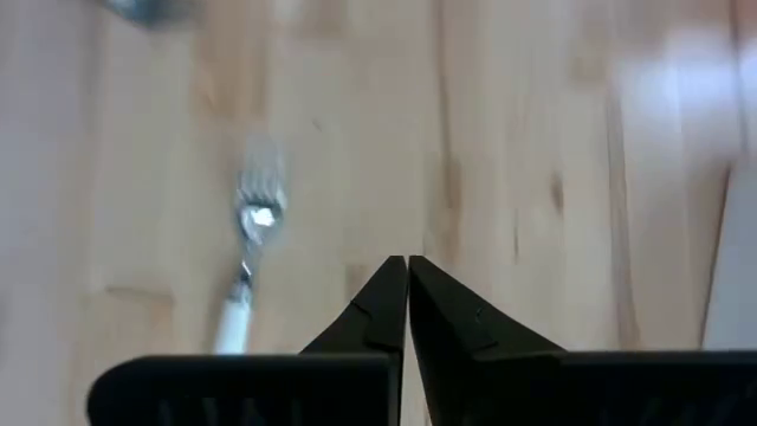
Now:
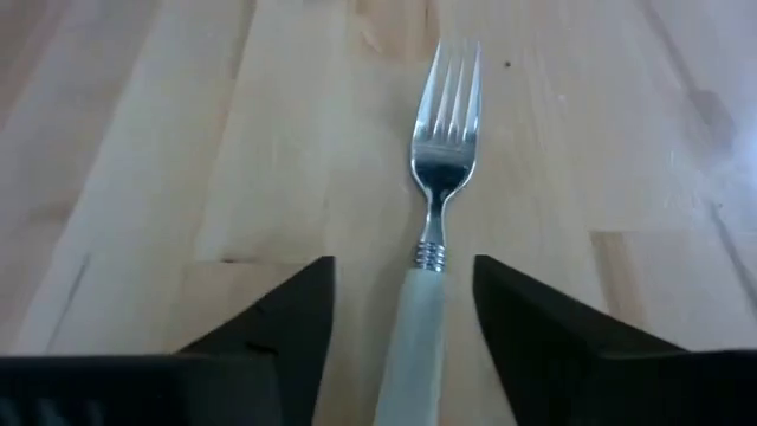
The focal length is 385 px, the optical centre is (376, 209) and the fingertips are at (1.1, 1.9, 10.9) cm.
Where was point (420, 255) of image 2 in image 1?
[234, 291]
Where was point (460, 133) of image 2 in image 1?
[270, 198]
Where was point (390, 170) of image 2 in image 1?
[220, 216]
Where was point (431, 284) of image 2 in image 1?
[238, 313]
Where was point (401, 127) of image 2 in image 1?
[229, 180]
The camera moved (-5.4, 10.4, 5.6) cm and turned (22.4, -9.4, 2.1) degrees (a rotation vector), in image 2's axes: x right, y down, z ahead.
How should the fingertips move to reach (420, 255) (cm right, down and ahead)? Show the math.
Match in image 1: (234, 291)
Lens distortion: small
With the camera's turn undone = (234, 291) rotated by (-22.4, 9.4, -2.1) degrees = (291, 469)
Disparity in y = 469 - 255 = 214 px
Pixels from centre = 469 - 209 = 260 px
Depth = (focal length · move down - pixels from centre · move ahead) / disparity = (385 · 10.4 - 260 · 5.6) / 214 = (4004 - 1456) / 214 = 2548 / 214 = 11.9 cm
Right of the camera = (x - centre x) · depth / focal length = (420 - 376) · 11.9 / 385 = 1.4 cm
Down from the camera = (y - centre y) · depth / focal length = (255 - 209) · 11.9 / 385 = 1.4 cm
From the fingertips = (right, down, depth) - fingertips = (1.4, 1.4, 11.9) - (1.1, 1.9, 10.9) = (0.3, -0.5, 1.0) cm
Between the fingers? maybe
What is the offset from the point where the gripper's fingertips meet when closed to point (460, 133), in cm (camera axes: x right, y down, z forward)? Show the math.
Match in image 1: (270, 198)
Lens distortion: small
With the camera's turn undone = (270, 198) rotated by (-22.4, 9.4, -2.1) degrees = (334, 356)
Disparity in y = 356 - 133 = 223 px
Pixels from centre = 356 - 209 = 147 px
Depth = (focal length · move down - pixels from centre · move ahead) / disparity = (385 · 10.4 - 147 · 5.6) / 223 = (4004 - 823.2) / 223 = 3180.8 / 223 = 14.3 cm
Right of the camera = (x - centre x) · depth / focal length = (460 - 376) · 14.3 / 385 = 3.1 cm
Down from the camera = (y - centre y) · depth / focal length = (133 - 209) · 14.3 / 385 = -2.8 cm
From the fingertips = (right, down, depth) - fingertips = (3.1, -2.8, 14.3) - (1.1, 1.9, 10.9) = (2.0, -4.7, 3.4) cm
Between the fingers? no
